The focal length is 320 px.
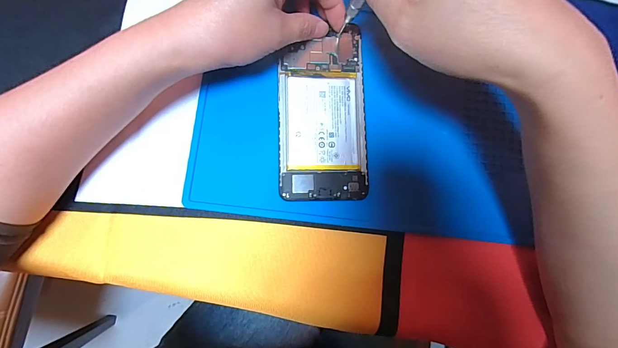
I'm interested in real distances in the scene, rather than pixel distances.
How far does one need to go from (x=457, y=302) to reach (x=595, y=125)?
16.4 centimetres

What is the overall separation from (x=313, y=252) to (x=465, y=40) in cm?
17.5

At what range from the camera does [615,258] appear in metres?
0.179

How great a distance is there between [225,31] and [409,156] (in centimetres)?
17.2

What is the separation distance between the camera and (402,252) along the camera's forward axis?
261mm

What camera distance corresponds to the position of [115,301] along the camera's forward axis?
3.178 ft

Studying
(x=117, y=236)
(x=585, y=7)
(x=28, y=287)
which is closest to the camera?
(x=117, y=236)

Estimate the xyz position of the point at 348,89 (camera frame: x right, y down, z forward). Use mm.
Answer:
(33, -69, 265)

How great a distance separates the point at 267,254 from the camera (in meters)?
0.251

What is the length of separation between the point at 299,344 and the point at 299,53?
36.2 centimetres

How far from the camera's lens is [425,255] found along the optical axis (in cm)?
26.0

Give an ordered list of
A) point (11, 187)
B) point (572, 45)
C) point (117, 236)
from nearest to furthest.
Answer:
point (572, 45), point (11, 187), point (117, 236)

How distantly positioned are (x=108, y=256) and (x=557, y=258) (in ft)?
1.034

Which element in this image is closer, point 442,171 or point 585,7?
point 442,171

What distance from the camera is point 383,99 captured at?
0.274 meters

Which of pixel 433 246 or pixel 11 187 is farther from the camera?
pixel 433 246

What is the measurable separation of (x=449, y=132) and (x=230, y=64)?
0.610 feet

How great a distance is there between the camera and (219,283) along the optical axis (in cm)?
24.7

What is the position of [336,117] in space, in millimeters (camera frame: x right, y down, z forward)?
(23, -46, 262)

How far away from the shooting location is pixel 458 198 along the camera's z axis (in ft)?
0.866

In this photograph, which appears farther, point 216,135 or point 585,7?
point 585,7

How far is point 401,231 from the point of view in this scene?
0.857 ft

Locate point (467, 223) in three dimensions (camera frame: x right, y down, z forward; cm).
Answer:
(12.9, 4.0, 26.2)
